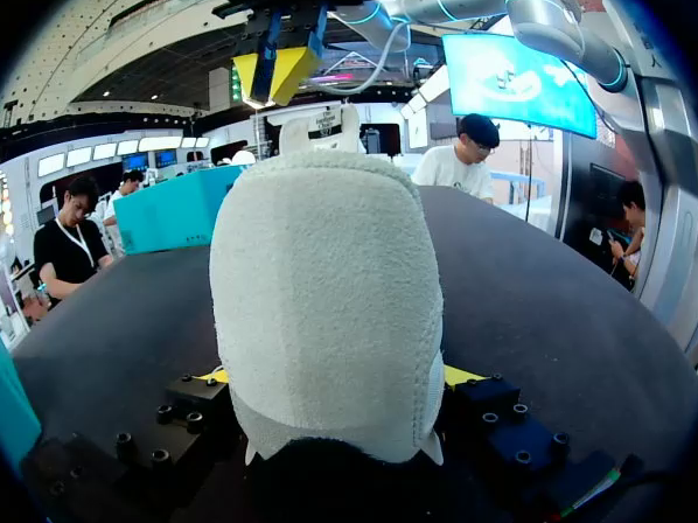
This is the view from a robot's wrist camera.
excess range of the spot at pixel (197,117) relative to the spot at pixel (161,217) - 5.11 m
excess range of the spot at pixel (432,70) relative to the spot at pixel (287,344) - 4.49 m
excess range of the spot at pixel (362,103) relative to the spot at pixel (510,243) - 5.38 m
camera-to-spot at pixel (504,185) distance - 2.47 m
